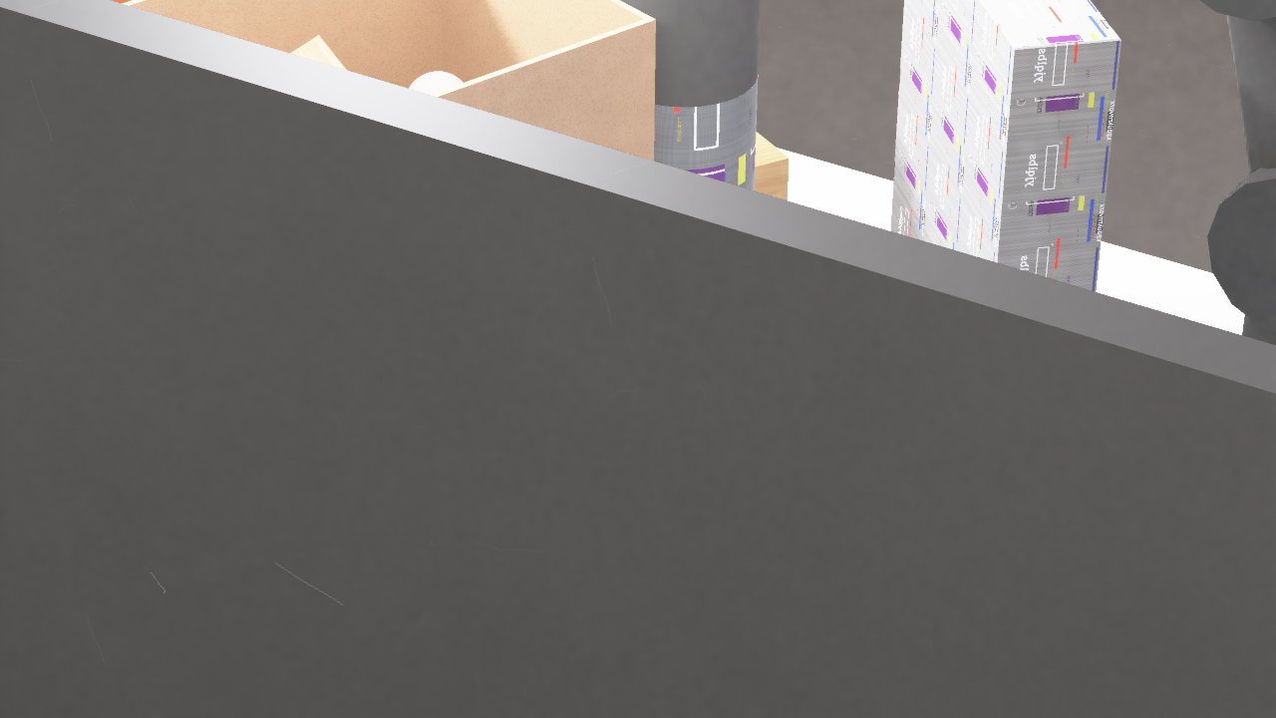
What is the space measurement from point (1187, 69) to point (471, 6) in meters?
2.49

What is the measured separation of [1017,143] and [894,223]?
0.734 feet

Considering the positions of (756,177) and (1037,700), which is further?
(756,177)

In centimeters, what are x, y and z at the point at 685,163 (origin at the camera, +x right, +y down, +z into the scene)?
(2.7, -11.3, 180.2)

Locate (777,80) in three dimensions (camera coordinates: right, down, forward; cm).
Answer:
(18.5, -37.0, 416.2)

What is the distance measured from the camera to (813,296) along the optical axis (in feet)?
2.55

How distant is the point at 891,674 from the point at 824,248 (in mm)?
121

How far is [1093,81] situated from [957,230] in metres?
0.14

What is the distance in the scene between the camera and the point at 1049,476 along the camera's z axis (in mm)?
763

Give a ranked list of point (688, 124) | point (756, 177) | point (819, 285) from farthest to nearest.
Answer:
point (756, 177)
point (688, 124)
point (819, 285)

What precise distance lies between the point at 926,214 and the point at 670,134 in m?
0.17

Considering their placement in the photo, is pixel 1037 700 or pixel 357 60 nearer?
pixel 1037 700

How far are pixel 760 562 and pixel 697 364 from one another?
0.06 meters

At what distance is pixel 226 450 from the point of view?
0.92 meters

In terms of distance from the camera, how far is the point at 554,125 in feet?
5.62

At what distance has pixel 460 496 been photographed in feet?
2.87

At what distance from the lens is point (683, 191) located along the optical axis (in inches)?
31.33

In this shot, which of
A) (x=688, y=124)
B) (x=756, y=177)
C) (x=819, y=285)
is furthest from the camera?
(x=756, y=177)

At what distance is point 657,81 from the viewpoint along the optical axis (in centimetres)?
177.7

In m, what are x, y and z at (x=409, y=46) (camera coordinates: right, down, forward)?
(-0.138, -0.188, 1.887)

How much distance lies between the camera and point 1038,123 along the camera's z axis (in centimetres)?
156.2

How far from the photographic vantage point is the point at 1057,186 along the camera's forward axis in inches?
62.38

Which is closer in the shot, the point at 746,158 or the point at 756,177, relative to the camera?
the point at 746,158
